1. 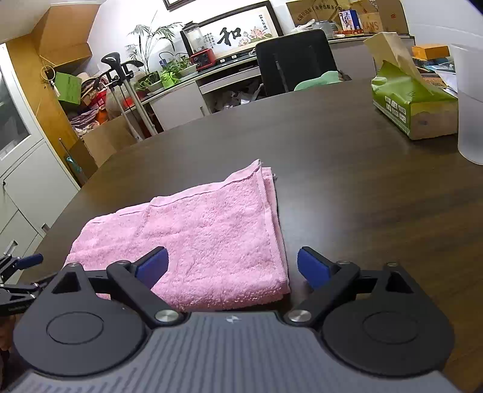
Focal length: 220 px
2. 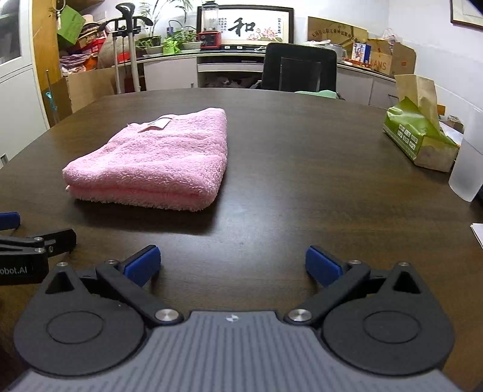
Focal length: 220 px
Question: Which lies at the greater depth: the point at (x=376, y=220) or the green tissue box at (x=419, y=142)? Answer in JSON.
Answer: {"result": "green tissue box at (x=419, y=142)"}

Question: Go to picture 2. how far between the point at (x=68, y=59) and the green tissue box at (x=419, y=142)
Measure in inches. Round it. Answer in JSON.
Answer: {"result_in": 90}

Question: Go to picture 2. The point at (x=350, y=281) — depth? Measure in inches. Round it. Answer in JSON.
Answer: {"result_in": 3}

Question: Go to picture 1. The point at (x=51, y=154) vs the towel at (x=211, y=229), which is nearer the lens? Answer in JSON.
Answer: {"result": "towel at (x=211, y=229)"}

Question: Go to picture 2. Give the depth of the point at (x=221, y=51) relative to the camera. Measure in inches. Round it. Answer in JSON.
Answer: {"result_in": 54}

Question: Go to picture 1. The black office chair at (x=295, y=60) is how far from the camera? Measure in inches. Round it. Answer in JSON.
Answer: {"result_in": 43}

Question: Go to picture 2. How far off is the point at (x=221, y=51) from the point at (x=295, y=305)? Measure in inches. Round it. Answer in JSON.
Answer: {"result_in": 66}

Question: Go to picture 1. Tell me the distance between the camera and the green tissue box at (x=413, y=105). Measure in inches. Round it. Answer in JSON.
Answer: {"result_in": 7}

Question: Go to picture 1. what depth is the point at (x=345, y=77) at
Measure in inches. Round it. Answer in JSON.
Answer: {"result_in": 36}

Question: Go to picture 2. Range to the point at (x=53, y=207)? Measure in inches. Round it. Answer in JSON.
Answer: {"result_in": 7}

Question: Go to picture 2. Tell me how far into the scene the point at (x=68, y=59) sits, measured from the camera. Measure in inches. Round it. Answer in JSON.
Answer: {"result_in": 49}

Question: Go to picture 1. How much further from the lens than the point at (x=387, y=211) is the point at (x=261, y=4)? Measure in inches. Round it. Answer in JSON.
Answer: {"result_in": 48}

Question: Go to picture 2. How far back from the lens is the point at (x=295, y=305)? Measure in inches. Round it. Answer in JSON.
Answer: {"result_in": 5}

